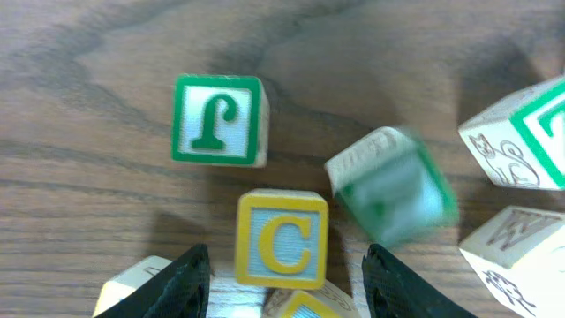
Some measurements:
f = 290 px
Which sits closer to the camera, the point at column 293, row 116 or the point at column 390, row 231, in this frame? the point at column 390, row 231
In this image, which is closer: the point at column 385, row 81 or the point at column 434, row 291? the point at column 434, row 291
Is the camera closer to the point at column 172, row 283 than to the point at column 90, row 146? Answer yes or no. yes
How far would I have to move to get from the point at column 172, row 283 to the point at column 308, row 45 in a straight line? A rough figure will do. 11 cm
Judging from the image, how far is the point at column 434, row 291 from the point at column 385, row 81? A rough figure will do. 9 cm
Estimate the distance from the camera to the point at column 308, row 45. A rough figure will do. 13 cm
